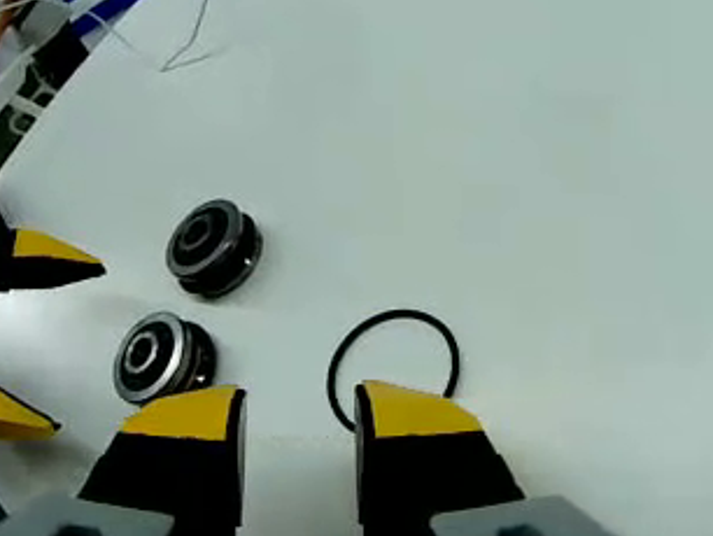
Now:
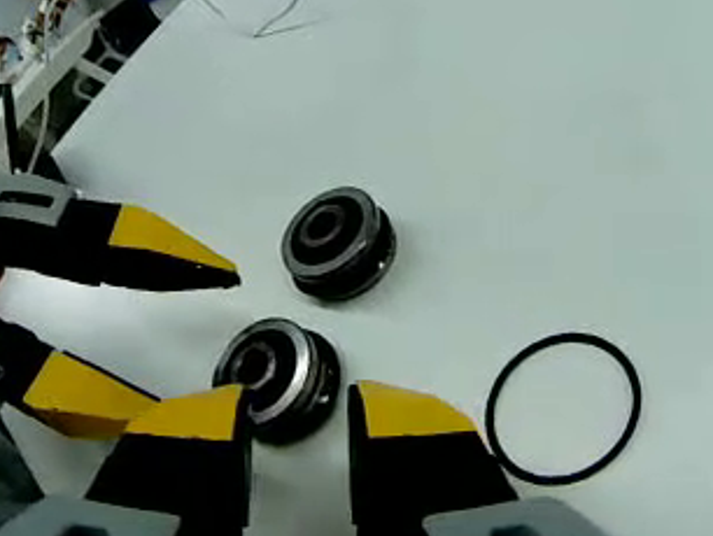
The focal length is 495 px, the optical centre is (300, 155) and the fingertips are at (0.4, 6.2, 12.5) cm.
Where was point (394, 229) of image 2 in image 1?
[261, 231]
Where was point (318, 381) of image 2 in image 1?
[193, 364]
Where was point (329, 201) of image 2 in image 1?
[203, 212]
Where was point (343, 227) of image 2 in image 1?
[212, 232]
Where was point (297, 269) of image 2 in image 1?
[177, 270]
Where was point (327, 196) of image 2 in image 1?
[202, 208]
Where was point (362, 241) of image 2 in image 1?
[227, 242]
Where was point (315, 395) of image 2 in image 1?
[191, 375]
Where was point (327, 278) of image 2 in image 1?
[199, 276]
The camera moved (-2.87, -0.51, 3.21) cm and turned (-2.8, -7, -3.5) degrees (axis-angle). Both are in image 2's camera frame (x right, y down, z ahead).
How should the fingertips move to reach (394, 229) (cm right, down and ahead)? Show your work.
In image 1: (261, 231)
Lens distortion: small
Without the rotation = (261, 231) rotated by (2.8, 7, 3.5) degrees = (318, 206)
Disparity in x = 318 - 394 = -76 px
Pixels from centre = 318 - 300 = 18 px
Depth = (focal length · move right - pixels from centre · move ahead) / disparity = (495 · (-2.87) - 18 · 3.21) / (-76) = (-1420.65 - 57.78) / (-76) = -1478.43 / (-76) = 19.5 cm
Right of the camera = (x - centre x) · depth / focal length = (394 - 300) · 19.5 / 495 = 3.7 cm
Down from the camera = (y - centre y) · depth / focal length = (229 - 155) · 19.5 / 495 = 2.9 cm
From the fingertips = (right, down, depth) - fingertips = (3.7, 2.9, 19.5) - (0.4, 6.2, 12.5) = (3.3, -3.3, 7.0) cm
Between the fingers? no
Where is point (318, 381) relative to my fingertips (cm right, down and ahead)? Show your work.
In image 1: (193, 364)
Lens distortion: too large to triangulate
Depth by eye ≈ 14.6 cm
Right of the camera ≈ 0.6 cm
Down from the camera ≈ 7.2 cm
From the fingertips = (right, down, depth) - fingertips = (0.6, 7.2, 14.6) - (0.4, 6.2, 12.5) = (0.2, 1.0, 2.1) cm
Between the fingers? no
